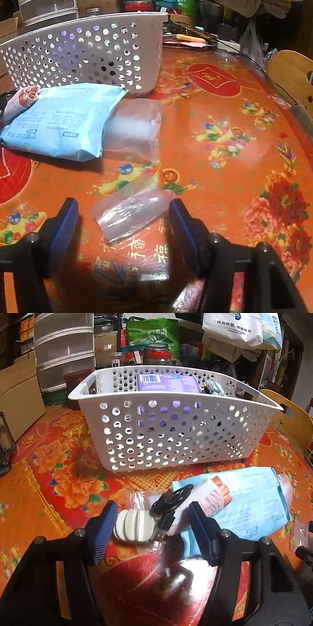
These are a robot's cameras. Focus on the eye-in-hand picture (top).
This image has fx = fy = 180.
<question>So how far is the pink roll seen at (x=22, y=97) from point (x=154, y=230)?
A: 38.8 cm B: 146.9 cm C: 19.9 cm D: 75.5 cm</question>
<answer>C: 19.9 cm</answer>
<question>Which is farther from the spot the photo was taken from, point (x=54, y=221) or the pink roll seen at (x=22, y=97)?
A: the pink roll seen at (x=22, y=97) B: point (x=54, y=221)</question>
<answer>A: the pink roll seen at (x=22, y=97)</answer>
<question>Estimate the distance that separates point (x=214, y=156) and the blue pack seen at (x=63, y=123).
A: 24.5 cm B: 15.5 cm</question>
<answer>B: 15.5 cm</answer>
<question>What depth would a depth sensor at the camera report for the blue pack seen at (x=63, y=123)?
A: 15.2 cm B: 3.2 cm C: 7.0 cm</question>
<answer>A: 15.2 cm</answer>
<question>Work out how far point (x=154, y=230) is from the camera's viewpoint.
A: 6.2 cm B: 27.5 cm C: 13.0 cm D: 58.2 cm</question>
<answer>C: 13.0 cm</answer>
